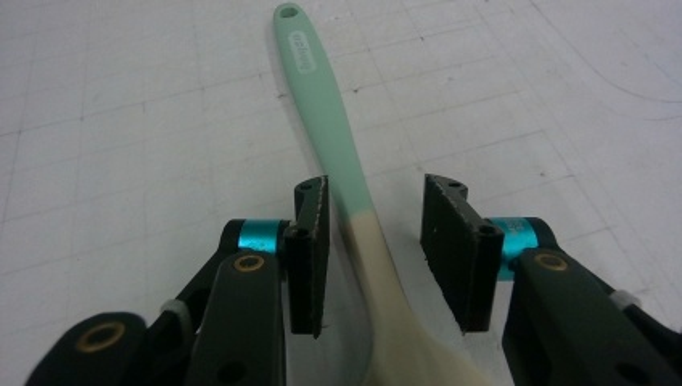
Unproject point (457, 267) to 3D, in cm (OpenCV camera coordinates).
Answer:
(2.6, 1.6, 7.5)

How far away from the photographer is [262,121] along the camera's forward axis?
130 mm

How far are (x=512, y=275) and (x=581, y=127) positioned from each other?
8.3 centimetres

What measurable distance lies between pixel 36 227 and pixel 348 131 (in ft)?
0.357

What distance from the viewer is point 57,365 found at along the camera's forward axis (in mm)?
45

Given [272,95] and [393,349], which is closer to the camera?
[393,349]

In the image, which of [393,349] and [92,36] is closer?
[393,349]

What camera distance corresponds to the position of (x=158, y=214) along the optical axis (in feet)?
0.375

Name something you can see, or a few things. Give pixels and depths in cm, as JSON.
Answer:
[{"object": "mint-green handle", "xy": [322, 121], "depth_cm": 12.5}]

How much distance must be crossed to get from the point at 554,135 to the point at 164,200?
13.6 centimetres

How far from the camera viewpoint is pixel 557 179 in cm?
11.5

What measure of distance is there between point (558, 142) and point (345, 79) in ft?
0.266

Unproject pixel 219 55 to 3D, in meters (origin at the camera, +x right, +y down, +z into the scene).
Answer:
(-0.051, -0.059, 0.147)

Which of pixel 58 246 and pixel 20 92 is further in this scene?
pixel 20 92

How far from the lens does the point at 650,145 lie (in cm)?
11.9

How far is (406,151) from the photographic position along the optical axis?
0.122 m

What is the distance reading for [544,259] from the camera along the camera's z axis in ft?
0.207

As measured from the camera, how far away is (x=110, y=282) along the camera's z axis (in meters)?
0.105
